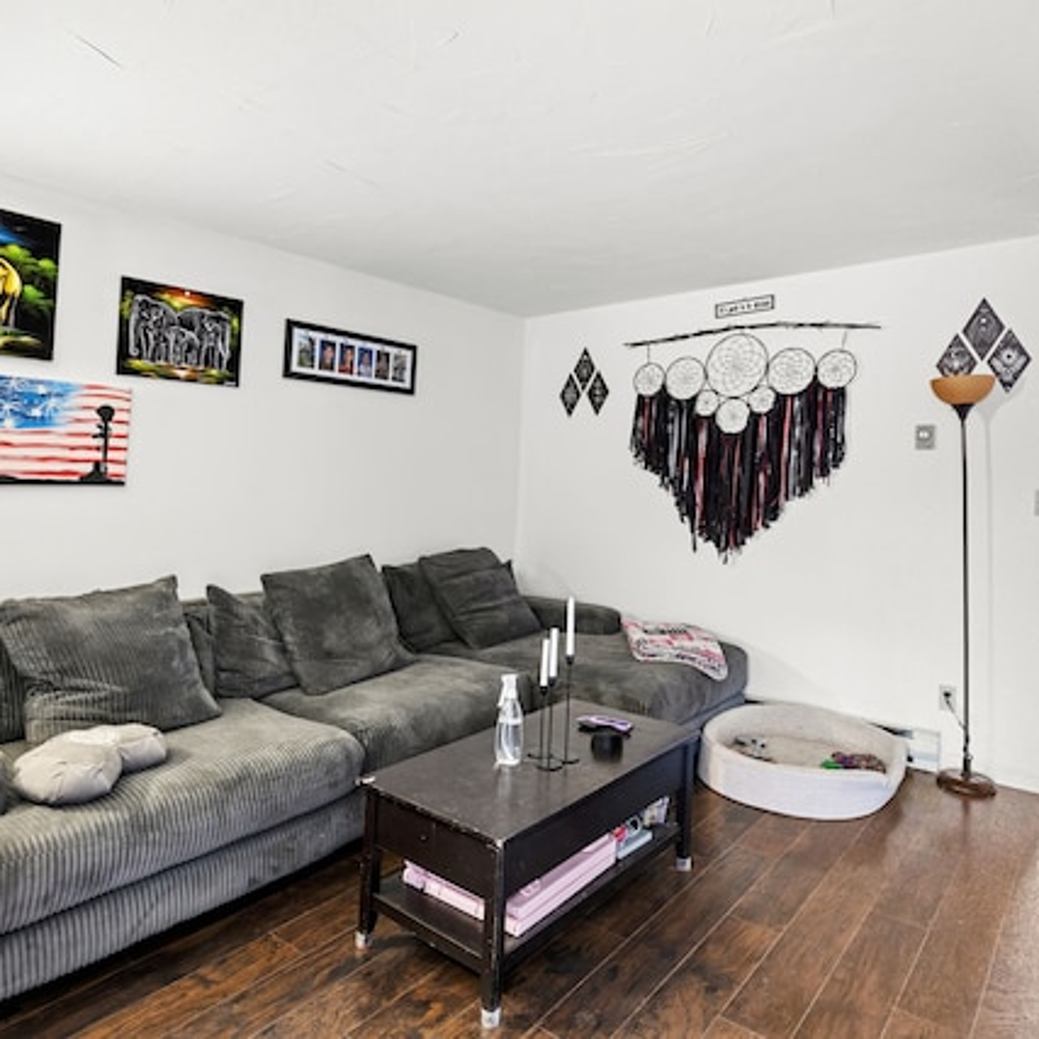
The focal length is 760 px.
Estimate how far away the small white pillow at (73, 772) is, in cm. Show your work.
Opposite edges: (11, 771), (122, 771)
True size ≈ 28.5 cm
Size in the image = 122 - 11 = 111 px
Depth = focal length * true size / size in the image = 760 * 28.5 / 111 = 195.1 cm
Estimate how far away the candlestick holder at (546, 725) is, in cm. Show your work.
Opposite edges: (549, 680), (552, 771)
True size ≈ 27.8 cm
Size in the image = sqrt((552 - 549)^2 + (771 - 680)^2) = 91 px
Depth = focal length * true size / size in the image = 760 * 27.8 / 91 = 232.2 cm
